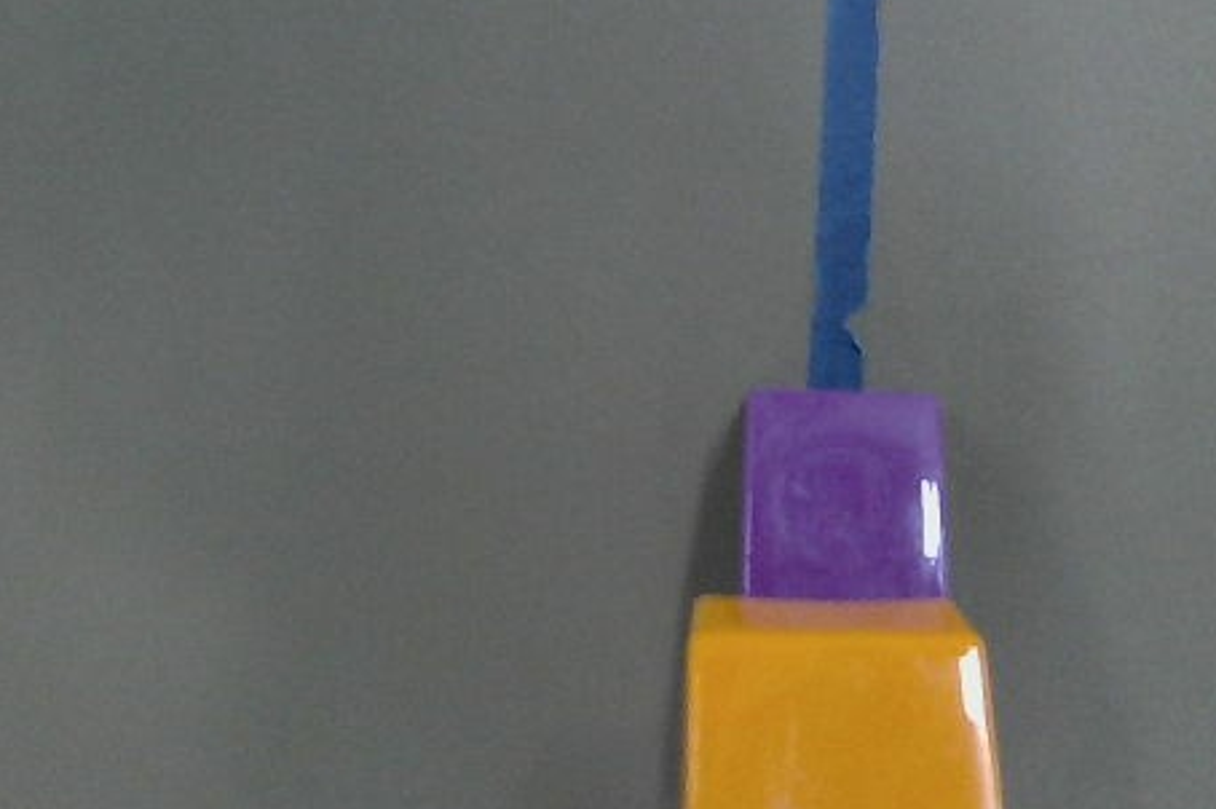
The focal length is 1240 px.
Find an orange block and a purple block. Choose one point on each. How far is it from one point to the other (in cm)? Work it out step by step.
Orange block: pixel (847, 751), depth ≈ 13.9 cm
Purple block: pixel (847, 488), depth ≈ 18.9 cm
Gap across the image ≈ 2.1 cm
Depth gap = 18.9 - 13.9 = 5.0 cm
Distance = sqrt(gap across the image^2 + depth gap^2) = sqrt(2.1^2 + 5.0^2) = 5.4 cm
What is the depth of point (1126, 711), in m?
0.214
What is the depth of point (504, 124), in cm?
22.7
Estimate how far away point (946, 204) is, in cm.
22.3
